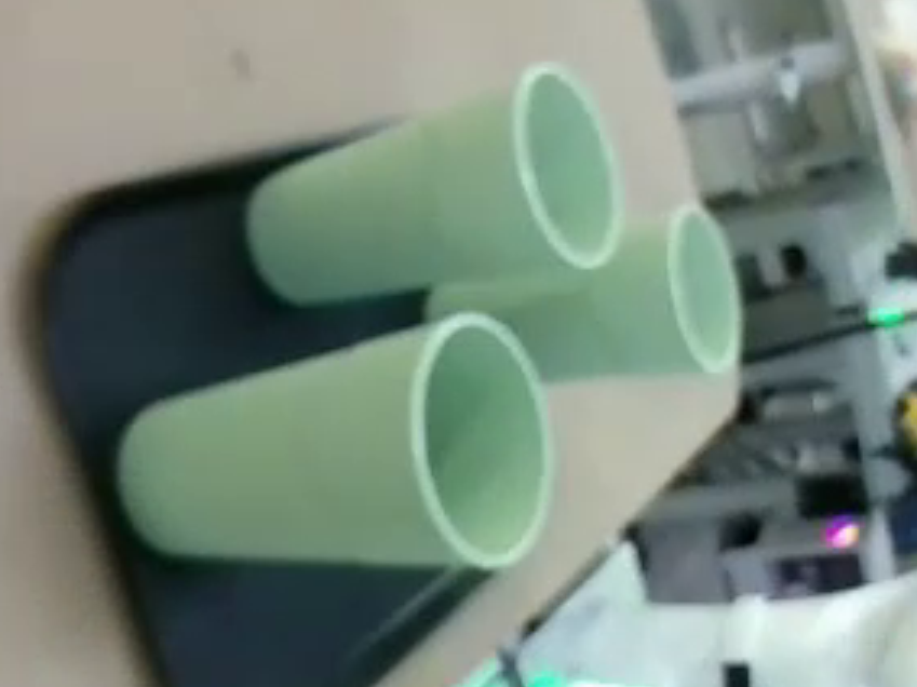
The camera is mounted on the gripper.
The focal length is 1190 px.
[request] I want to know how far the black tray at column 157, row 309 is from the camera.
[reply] 50.7 centimeters, roughly.
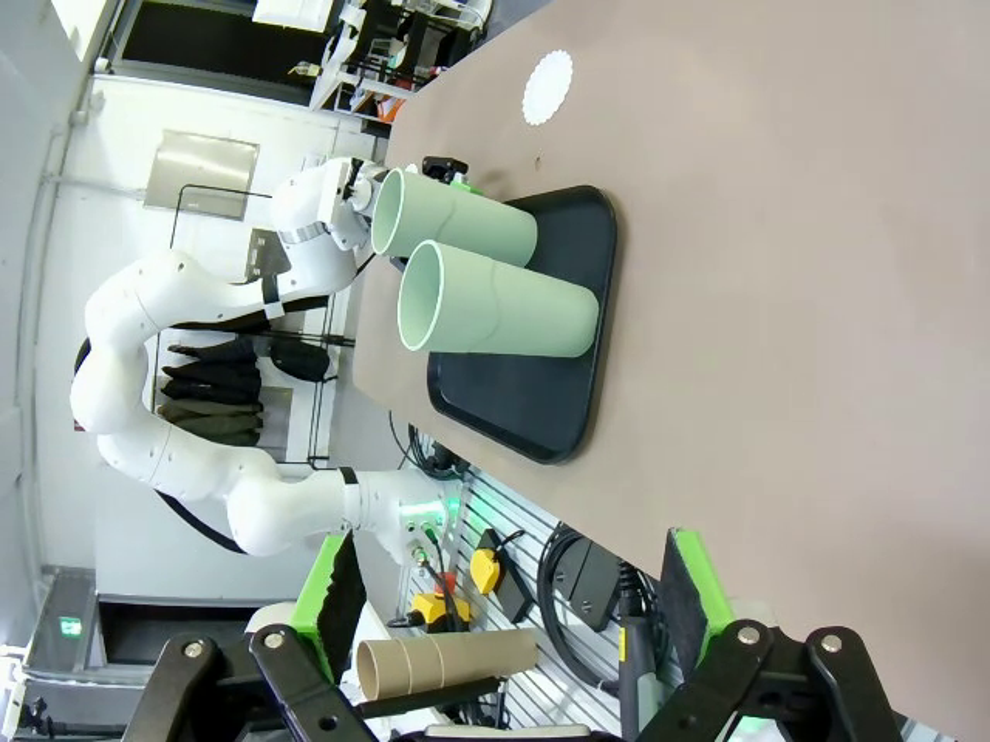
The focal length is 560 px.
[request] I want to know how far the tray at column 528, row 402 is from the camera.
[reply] 56.9 centimeters, roughly.
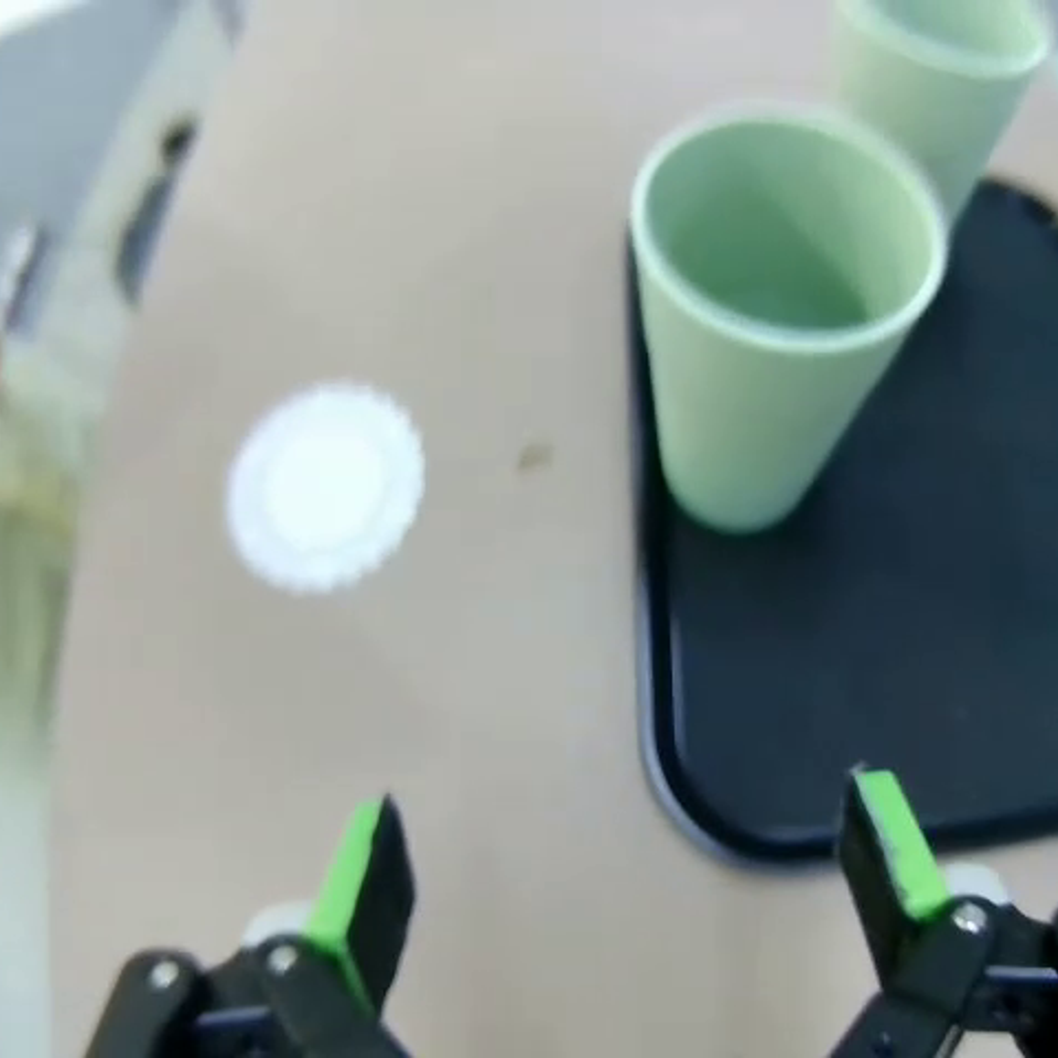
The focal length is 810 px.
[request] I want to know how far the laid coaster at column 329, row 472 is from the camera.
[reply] 36.8 centimeters, roughly.
